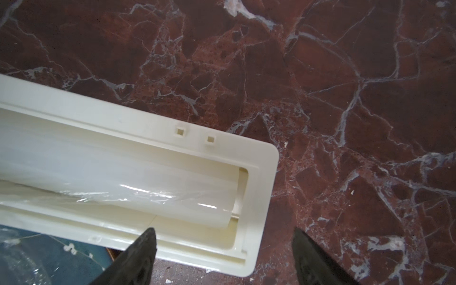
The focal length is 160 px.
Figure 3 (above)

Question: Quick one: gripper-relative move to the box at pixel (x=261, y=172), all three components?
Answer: right: 1.1 inches / up: 0.8 inches / forward: 1.2 inches

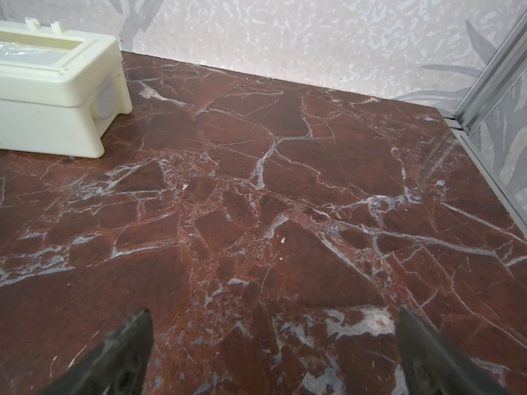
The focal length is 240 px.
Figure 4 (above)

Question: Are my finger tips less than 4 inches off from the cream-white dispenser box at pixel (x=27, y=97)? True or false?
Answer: false

